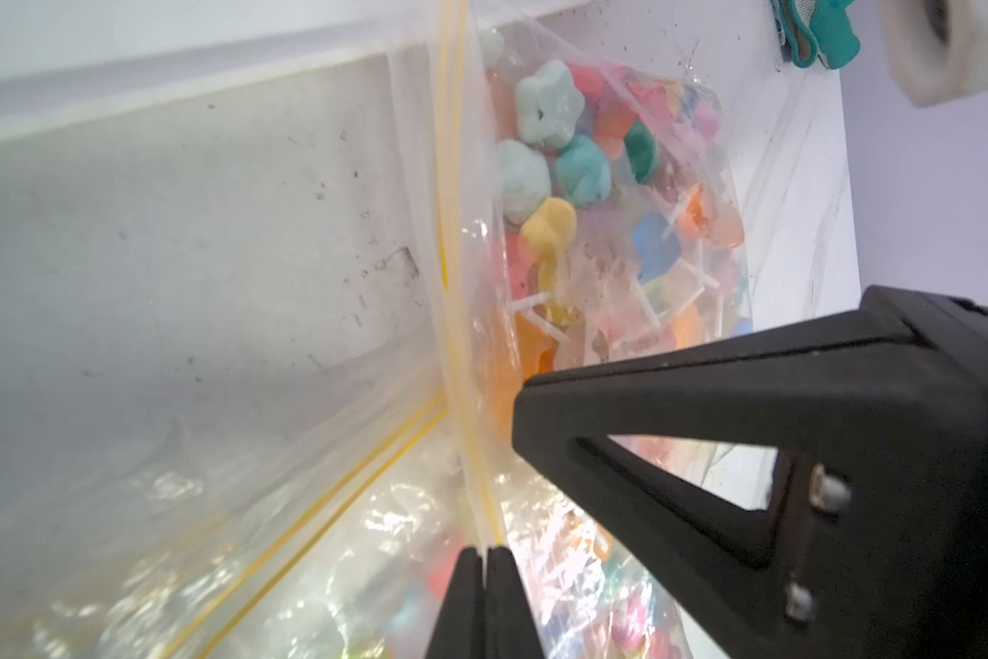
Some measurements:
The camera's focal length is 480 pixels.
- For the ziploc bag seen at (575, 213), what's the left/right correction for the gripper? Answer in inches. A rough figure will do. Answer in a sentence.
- The lateral shift required before the jaws line up with the ziploc bag seen at (575, 213) is 1 in right.
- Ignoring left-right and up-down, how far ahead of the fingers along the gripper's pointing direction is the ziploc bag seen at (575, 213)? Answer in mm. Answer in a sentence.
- Only counting the approach direction, the ziploc bag seen at (575, 213) is forward of the fingertip plane by 82 mm.
